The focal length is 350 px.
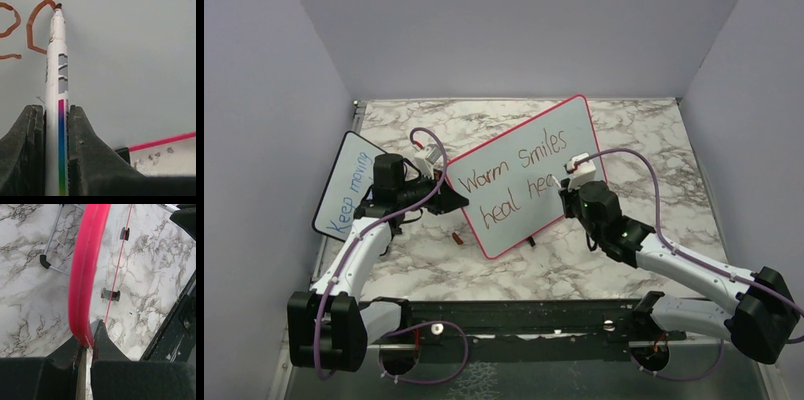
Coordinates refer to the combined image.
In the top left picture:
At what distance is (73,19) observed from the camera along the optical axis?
0.20 meters

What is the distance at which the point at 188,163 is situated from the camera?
0.32 m

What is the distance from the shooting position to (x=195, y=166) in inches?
12.48

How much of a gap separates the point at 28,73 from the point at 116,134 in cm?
8.9

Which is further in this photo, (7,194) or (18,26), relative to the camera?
(18,26)

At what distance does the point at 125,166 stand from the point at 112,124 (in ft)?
0.57

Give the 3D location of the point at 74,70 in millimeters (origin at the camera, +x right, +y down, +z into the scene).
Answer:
(-15, -18, 222)

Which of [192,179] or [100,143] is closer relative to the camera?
[192,179]

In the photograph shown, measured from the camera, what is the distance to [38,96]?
22.9 cm

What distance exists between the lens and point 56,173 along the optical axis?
114 millimetres

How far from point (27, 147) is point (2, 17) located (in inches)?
4.48

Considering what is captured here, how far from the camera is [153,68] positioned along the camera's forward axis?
23.5 centimetres

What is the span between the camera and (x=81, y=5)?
19.5 centimetres

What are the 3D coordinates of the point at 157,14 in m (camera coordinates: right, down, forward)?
(0.035, -0.051, 0.209)

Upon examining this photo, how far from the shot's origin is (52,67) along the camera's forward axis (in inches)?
6.04

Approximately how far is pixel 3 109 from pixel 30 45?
0.05 metres
